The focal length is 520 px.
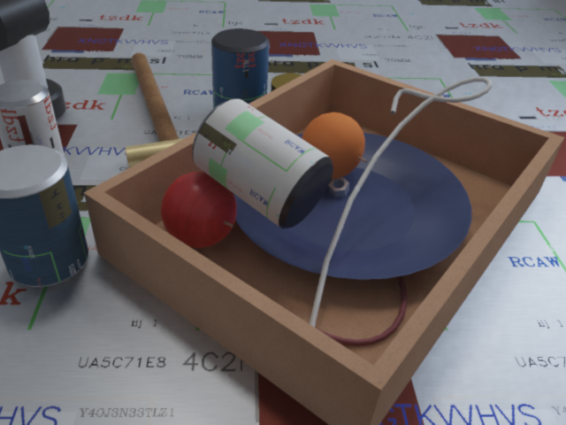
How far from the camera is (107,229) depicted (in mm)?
463

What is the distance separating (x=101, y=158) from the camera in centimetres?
63.0

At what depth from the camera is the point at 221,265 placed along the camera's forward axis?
19.63 inches

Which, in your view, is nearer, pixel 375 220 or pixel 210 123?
pixel 210 123

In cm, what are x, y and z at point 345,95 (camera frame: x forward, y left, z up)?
(71.1, -8.4, 15.8)

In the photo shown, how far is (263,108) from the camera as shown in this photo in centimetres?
60.8

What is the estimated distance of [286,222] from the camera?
0.44 meters

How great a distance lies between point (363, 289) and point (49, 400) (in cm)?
27.8

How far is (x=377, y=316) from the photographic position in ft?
1.52

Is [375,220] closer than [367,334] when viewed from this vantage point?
No

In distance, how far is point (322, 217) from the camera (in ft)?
1.79

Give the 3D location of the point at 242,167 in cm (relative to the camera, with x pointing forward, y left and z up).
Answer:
(43.7, 3.4, 3.7)

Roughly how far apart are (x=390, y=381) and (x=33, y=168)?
32.1 cm

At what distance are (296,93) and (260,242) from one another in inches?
9.47

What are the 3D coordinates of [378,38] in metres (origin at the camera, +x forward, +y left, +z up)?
(0.981, -0.177, 0.323)

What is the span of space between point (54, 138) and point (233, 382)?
292 mm

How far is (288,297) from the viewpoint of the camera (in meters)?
0.47

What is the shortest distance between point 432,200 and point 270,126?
0.21 m

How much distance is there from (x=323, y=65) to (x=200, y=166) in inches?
11.64

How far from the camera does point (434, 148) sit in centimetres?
66.7
